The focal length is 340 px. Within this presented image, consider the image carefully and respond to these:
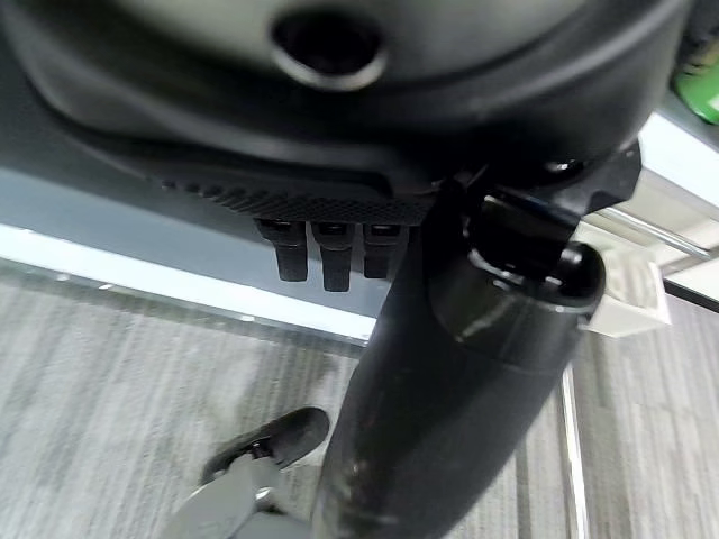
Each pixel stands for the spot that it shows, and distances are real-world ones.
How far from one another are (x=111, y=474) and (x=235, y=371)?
203 millimetres

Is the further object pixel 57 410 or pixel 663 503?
pixel 663 503

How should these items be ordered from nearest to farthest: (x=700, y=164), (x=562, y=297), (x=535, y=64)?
(x=535, y=64) < (x=562, y=297) < (x=700, y=164)

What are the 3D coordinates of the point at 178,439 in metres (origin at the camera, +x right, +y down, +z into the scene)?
(-0.295, 0.234, 0.510)

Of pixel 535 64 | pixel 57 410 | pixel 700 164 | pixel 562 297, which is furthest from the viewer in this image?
pixel 57 410

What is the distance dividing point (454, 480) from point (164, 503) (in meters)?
0.576

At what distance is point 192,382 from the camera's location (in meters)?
0.539

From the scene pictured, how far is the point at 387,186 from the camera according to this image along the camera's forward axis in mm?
66

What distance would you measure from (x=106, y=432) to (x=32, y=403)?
0.097 metres

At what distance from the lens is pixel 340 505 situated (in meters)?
0.100

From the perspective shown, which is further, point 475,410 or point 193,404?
point 193,404

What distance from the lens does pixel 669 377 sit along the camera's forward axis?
3.302ft

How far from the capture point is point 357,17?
0.042 metres

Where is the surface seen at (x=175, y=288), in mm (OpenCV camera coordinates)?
(-255, 7, 435)

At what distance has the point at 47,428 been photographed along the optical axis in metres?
0.444

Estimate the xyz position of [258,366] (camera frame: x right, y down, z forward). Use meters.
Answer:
(-0.199, 0.143, 0.581)

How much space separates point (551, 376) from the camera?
73mm

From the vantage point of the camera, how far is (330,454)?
0.105 metres

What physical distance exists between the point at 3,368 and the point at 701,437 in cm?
155.6

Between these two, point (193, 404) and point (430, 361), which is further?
point (193, 404)

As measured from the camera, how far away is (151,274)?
0.429 meters

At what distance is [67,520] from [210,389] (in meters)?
0.227
